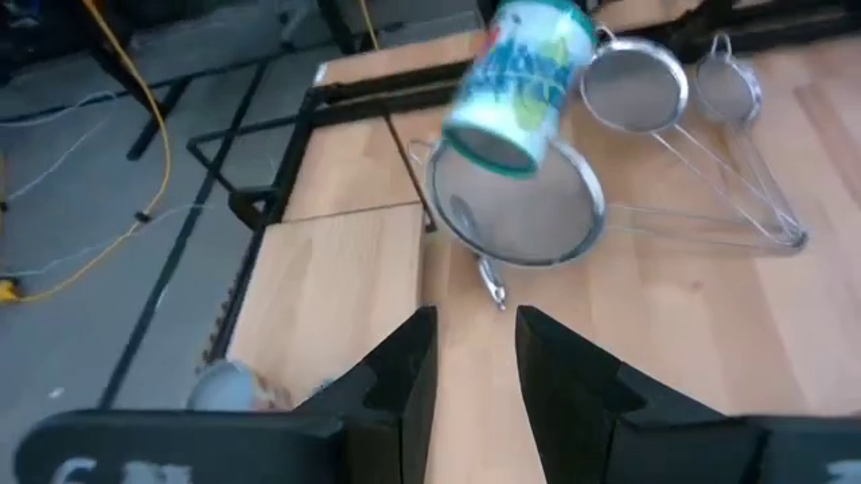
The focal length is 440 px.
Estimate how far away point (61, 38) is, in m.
1.997
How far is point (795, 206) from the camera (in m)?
0.403
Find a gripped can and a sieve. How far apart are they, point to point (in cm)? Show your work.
Gripped can: pixel (501, 125), depth ≈ 23.0 cm
Sieve: pixel (635, 93), depth ≈ 49.5 cm
Gap across the image ≈ 22.5 cm
Depth gap = 49.5 - 23.0 = 26.5 cm
Distance = sqrt(gap across the image^2 + depth gap^2) = sqrt(22.5^2 + 26.5^2) = 34.8 cm
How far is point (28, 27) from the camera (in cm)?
176.8
